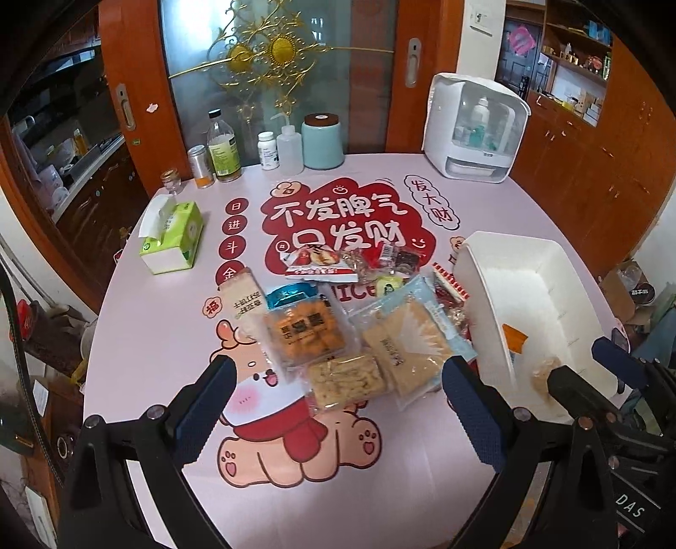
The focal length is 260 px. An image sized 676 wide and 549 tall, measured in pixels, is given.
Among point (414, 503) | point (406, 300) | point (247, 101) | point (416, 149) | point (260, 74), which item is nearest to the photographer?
point (414, 503)

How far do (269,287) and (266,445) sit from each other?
0.239 meters

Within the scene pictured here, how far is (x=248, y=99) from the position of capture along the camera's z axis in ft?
1.750

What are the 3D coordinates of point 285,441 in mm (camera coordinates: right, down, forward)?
(-61, 189, 272)

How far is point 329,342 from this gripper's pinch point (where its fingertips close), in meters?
0.187

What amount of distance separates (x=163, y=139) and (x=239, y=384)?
2.222ft

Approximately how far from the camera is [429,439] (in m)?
0.271

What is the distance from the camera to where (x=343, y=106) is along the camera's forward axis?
2.032 feet

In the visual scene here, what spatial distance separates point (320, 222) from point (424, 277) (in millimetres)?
225

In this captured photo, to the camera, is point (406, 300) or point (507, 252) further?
point (507, 252)

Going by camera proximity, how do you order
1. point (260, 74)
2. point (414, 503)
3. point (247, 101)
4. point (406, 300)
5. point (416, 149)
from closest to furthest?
1. point (414, 503)
2. point (406, 300)
3. point (260, 74)
4. point (247, 101)
5. point (416, 149)

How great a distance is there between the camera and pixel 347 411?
0.977ft

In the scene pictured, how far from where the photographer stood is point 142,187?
1421 millimetres

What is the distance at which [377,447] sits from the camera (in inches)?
10.61

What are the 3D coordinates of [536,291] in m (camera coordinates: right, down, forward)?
(0.399, 0.010, 0.405)

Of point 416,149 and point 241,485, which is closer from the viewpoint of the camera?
point 241,485

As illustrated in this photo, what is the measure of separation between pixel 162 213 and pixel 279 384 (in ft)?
1.181

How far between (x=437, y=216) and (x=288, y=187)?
1.147 ft

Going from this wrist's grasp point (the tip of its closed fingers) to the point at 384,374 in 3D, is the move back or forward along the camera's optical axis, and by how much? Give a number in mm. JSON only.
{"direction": "forward", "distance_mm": 170}

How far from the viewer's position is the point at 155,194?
0.606 meters

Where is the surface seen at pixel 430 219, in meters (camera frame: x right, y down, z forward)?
(0.200, -0.143, 0.518)

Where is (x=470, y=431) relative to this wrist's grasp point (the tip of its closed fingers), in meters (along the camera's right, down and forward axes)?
(0.050, 0.020, -0.054)

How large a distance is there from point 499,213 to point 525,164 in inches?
71.54

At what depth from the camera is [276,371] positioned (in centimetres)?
30.1

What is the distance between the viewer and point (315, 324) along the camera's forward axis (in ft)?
1.054

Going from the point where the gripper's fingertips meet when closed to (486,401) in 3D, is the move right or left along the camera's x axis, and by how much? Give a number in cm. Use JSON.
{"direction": "right", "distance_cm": 5.2}
